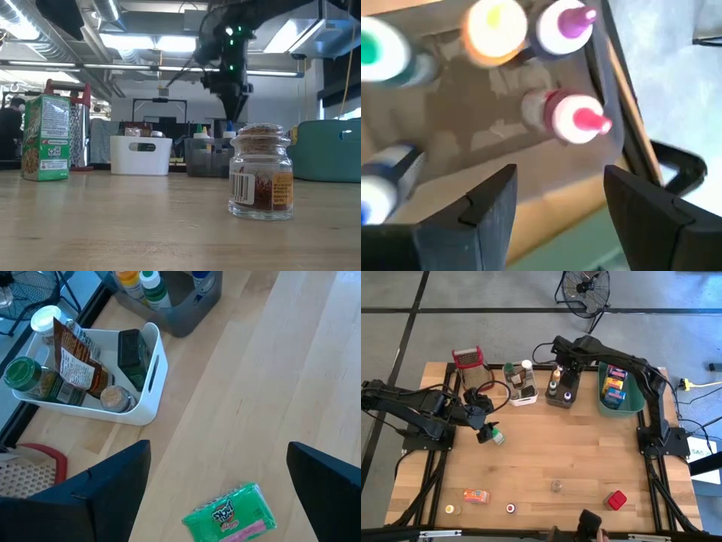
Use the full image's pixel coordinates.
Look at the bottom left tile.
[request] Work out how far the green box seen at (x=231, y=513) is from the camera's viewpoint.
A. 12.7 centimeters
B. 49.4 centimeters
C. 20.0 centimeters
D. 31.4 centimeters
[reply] C
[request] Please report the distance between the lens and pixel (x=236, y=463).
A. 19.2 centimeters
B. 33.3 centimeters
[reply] B
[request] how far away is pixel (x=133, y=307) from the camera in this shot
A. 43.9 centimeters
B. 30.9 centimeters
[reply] A
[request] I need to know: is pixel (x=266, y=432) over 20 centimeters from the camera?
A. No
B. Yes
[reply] B
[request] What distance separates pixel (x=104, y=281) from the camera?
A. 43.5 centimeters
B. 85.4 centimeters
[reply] A
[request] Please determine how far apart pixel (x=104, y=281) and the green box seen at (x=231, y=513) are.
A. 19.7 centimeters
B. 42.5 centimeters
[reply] B
